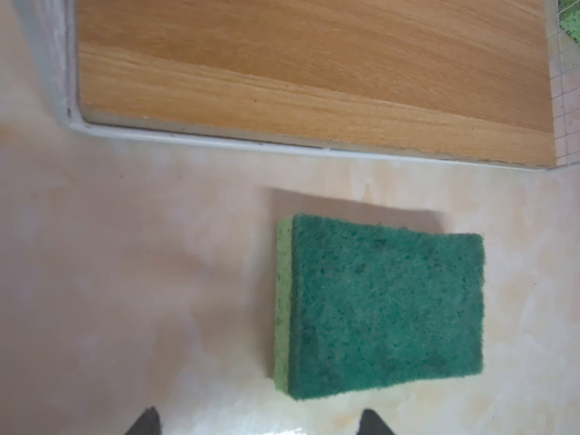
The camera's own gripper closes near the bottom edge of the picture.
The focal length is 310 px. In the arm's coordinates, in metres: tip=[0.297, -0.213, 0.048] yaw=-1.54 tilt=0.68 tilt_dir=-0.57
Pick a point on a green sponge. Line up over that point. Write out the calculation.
Green sponge: at (384, 308)
Going straight down, the gripper lands at: (222, 384)
Error right in the picture ≈ 0.068 m
Error up in the picture ≈ 0.029 m
Picture right, in the arm's axes = (cos(yaw), sin(yaw)) = (cos(-1.54), sin(-1.54)) = (0.031, -1.000)
Picture up, in the arm's axes = (-sin(yaw), cos(yaw)) = (1.000, 0.031)
Move = error right × picture right + error up × picture up = 0.068 × (0.031, -1.000) + 0.029 × (1.000, 0.031) = (0.031, -0.067) m
Goal = tip + move = (0.297, -0.213) + (0.031, -0.067) = (0.328, -0.280) m
Distance to move = √(0.031² + (-0.067)²) = 0.074 m
Lined up before the move (within 0.02 m)? 0.074 ≥ 0.02, so no
